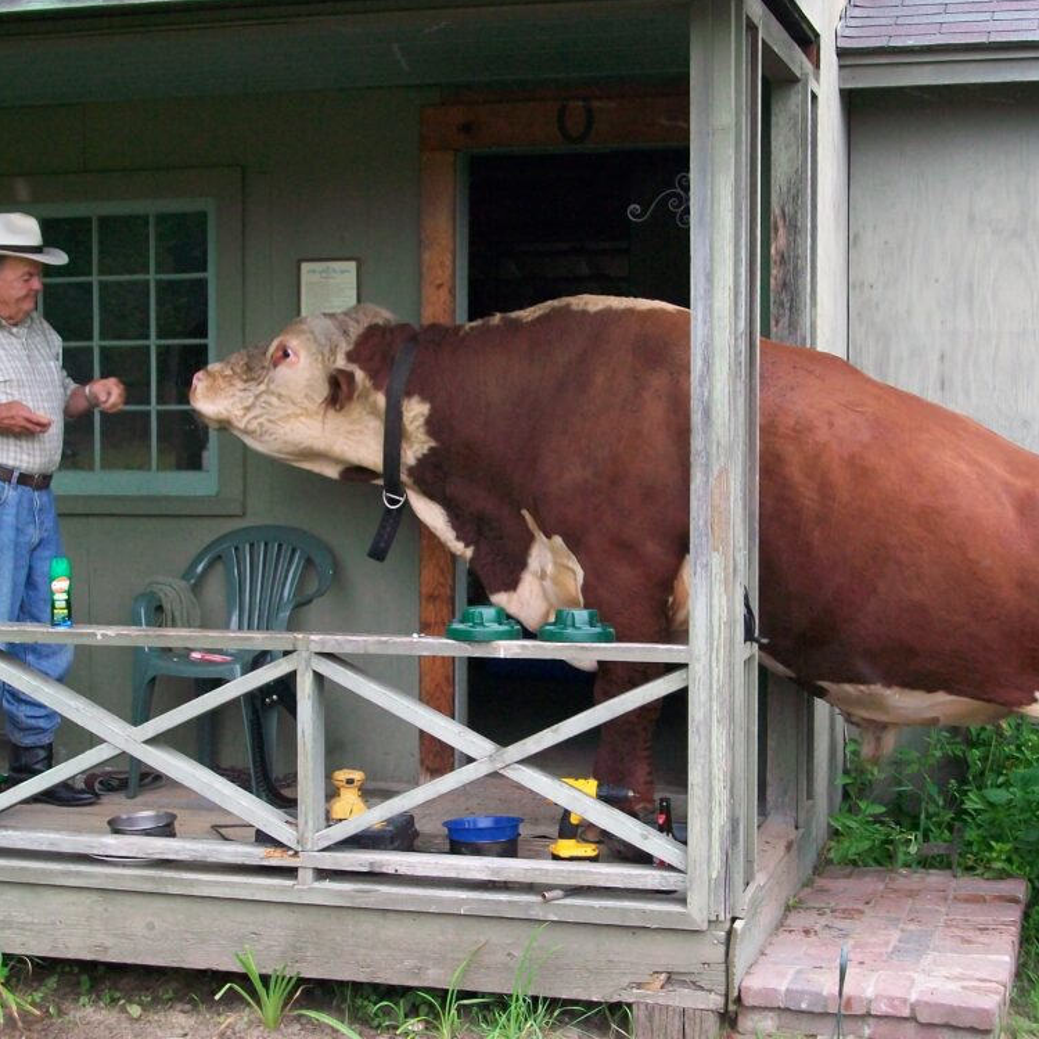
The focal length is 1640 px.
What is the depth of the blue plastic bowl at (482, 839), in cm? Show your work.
Opposite edges: (445, 835), (520, 835)
Real size parallel to the image plane ~ 21.8 cm
Size in the image = 520 - 445 = 75 px
Depth = focal length * real size / size in the image = 1640 * 21.8 / 75 = 476.7 cm
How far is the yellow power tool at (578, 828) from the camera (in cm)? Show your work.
Opposite edges: (594, 778), (579, 860)
Real size parallel to the image plane ~ 24.4 cm
Size in the image = sqrt((594 - 579)**2 + (860 - 778)**2) = 83 px
Depth = focal length * real size / size in the image = 1640 * 24.4 / 83 = 482.1 cm
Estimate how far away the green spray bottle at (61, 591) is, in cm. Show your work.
Opposite edges: (60, 554), (61, 627)
Real size parallel to the image plane ~ 23.5 cm
Size in the image = sqrt((61 - 60)**2 + (627 - 554)**2) = 73 px
Depth = focal length * real size / size in the image = 1640 * 23.5 / 73 = 527.9 cm
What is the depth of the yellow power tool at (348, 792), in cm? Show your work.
Opposite edges: (345, 768), (345, 820)
Real size parallel to the image plane ~ 15.9 cm
Size in the image = 820 - 768 = 52 px
Depth = focal length * real size / size in the image = 1640 * 15.9 / 52 = 501.5 cm
